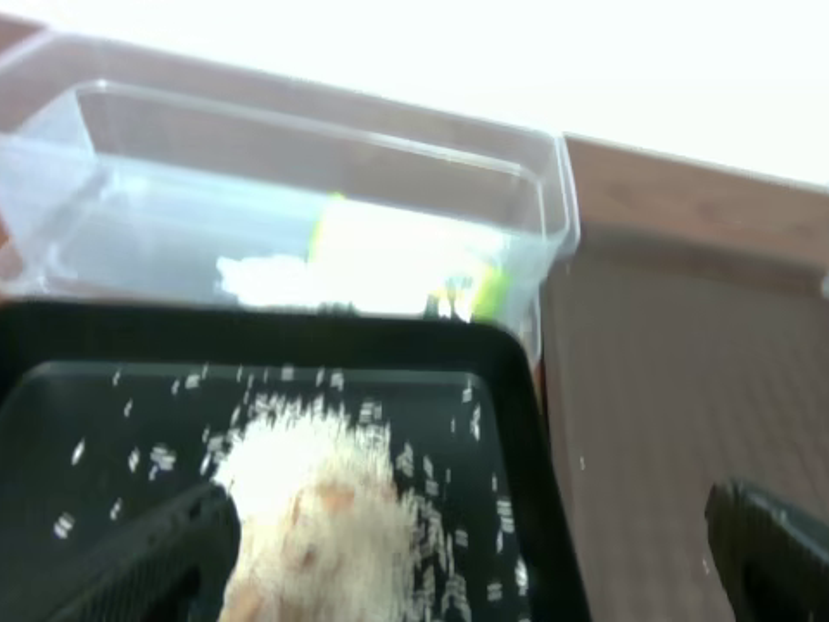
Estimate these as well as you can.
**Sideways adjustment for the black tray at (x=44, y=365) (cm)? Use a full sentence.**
The horizontal offset in the image from the tool tip to the black tray at (x=44, y=365) is 22.0 cm left.

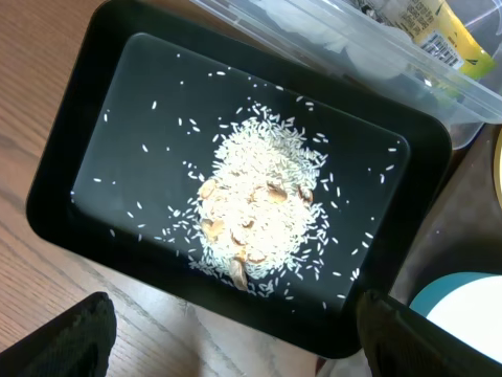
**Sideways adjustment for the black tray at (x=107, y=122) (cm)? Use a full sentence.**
The horizontal offset in the image from the tool tip to the black tray at (x=107, y=122) is 10.6 cm left.

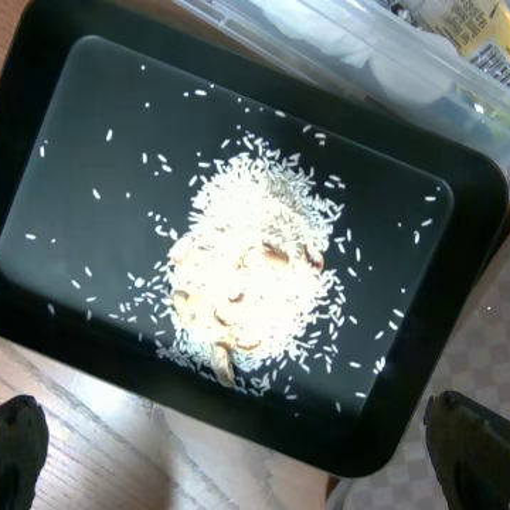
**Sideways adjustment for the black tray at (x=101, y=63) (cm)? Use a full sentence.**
The horizontal offset in the image from the tool tip to the black tray at (x=101, y=63) is 7.8 cm left.

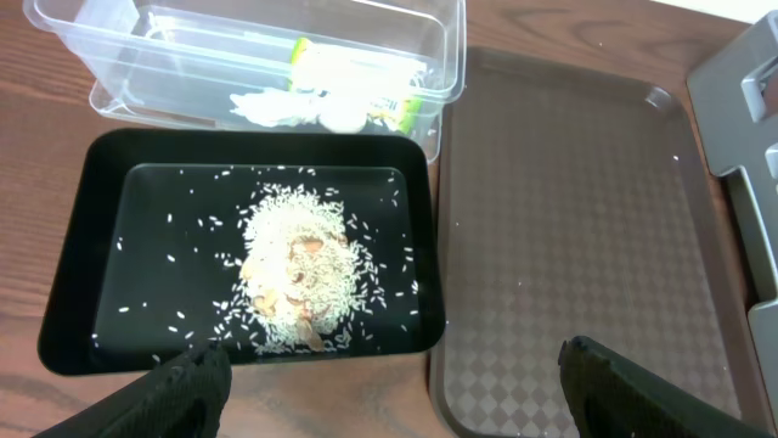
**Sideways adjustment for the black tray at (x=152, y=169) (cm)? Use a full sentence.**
The horizontal offset in the image from the tool tip to the black tray at (x=152, y=169) is 21.2 cm left.

